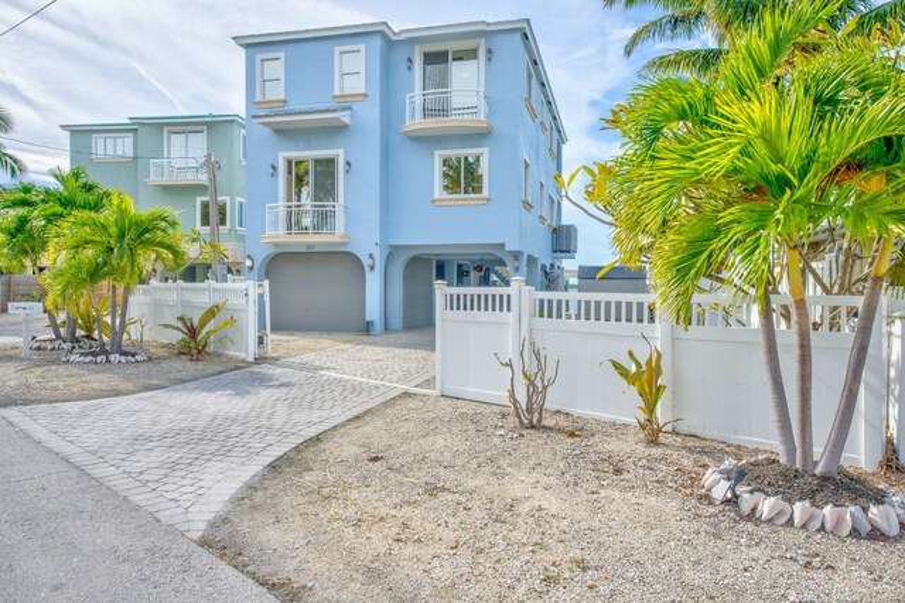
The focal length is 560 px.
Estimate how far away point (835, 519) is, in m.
3.609
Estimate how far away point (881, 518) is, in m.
3.594
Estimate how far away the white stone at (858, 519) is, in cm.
359.6
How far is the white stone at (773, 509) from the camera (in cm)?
376.8
